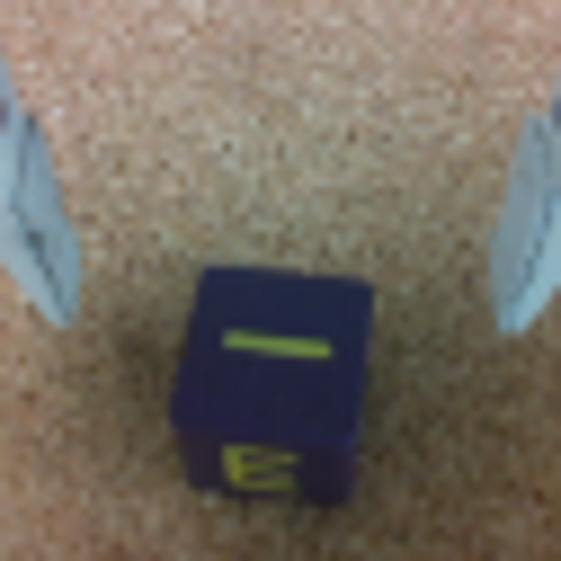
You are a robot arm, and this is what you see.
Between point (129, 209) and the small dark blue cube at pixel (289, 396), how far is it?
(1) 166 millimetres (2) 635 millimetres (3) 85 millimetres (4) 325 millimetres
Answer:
3
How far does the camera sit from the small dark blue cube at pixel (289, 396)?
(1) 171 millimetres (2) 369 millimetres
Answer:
1
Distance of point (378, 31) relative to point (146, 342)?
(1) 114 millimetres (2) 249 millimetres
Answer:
1
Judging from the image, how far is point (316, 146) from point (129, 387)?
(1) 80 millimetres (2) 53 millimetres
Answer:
1
